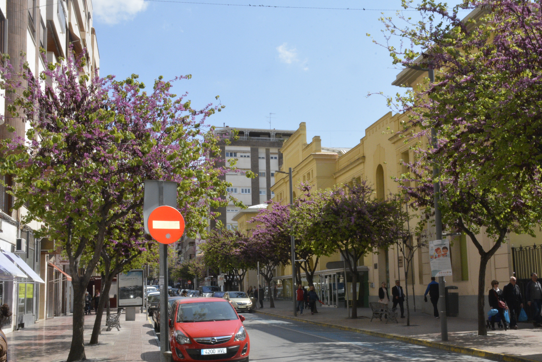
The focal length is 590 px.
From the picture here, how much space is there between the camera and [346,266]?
3926 cm

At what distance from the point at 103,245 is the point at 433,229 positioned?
1718cm

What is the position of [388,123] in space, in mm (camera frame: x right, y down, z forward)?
(6835, -3358, 34528)

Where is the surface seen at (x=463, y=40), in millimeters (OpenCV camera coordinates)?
(3967, -2888, 12185)

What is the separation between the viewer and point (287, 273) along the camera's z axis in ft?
196

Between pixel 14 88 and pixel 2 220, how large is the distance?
27.7 feet

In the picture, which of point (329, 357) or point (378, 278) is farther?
point (378, 278)

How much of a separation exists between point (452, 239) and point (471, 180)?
8852 mm

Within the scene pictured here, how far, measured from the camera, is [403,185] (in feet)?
63.1

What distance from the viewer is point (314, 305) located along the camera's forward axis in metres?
33.3

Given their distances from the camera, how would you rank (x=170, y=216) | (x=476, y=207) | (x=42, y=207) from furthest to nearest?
(x=476, y=207) → (x=42, y=207) → (x=170, y=216)

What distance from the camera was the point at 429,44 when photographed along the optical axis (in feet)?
42.2

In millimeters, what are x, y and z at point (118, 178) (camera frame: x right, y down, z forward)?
(-3286, -48, 12848)

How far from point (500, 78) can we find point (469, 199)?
6.40m

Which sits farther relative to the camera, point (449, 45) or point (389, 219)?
point (389, 219)

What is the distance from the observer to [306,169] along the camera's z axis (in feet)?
161

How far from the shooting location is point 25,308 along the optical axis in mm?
27928

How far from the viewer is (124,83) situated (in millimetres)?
13886

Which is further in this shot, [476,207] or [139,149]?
[476,207]

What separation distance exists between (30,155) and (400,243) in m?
20.8

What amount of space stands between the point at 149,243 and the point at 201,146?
6515mm

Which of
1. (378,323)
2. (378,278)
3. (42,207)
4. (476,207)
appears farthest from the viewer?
(378,278)

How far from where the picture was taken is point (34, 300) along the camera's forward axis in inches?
1193
